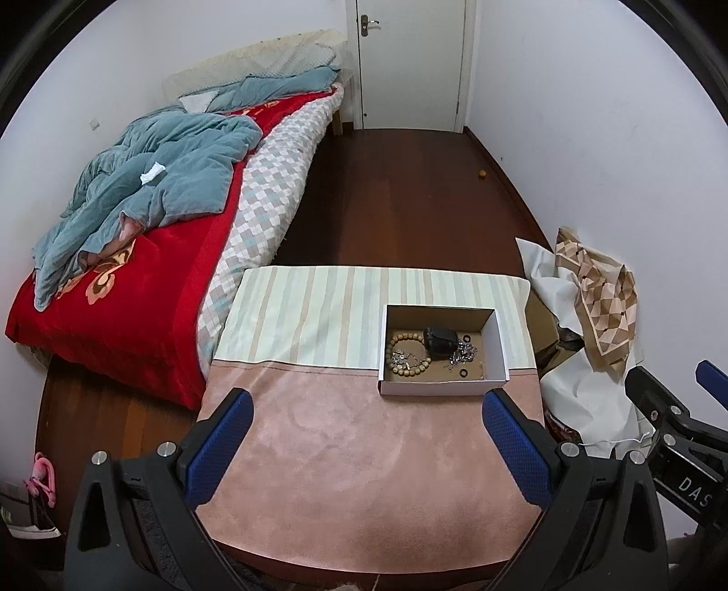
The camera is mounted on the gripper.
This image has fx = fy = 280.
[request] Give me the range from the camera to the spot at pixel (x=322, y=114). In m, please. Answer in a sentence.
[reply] The range from the camera to the spot at pixel (x=322, y=114) is 1.106 m.
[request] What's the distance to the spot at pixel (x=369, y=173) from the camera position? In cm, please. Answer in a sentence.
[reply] From the lens, the spot at pixel (x=369, y=173) is about 153.6 cm away.
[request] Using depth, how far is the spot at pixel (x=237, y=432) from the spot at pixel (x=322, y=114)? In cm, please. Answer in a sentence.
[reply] The vector from the spot at pixel (x=237, y=432) to the spot at pixel (x=322, y=114) has a length of 142.5 cm.
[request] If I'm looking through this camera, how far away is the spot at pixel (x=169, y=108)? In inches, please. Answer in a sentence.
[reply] From the viewpoint of this photo, the spot at pixel (x=169, y=108) is 43.3 in away.
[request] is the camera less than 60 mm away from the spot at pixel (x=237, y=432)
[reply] no
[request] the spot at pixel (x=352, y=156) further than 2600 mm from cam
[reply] no
